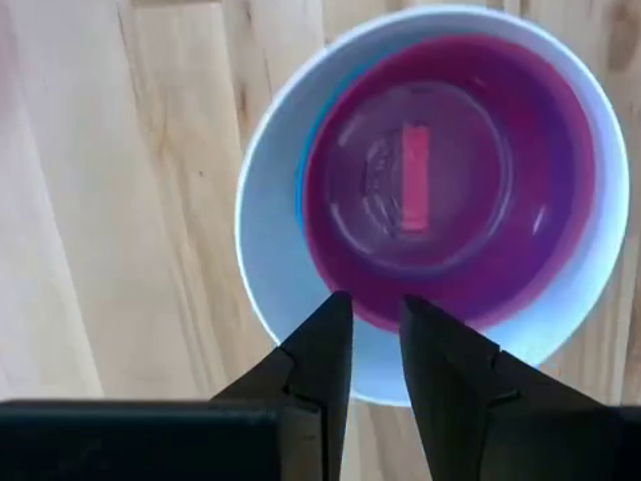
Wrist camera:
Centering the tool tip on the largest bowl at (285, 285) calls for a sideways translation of three centimetres to the left.
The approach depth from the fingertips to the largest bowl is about six centimetres.
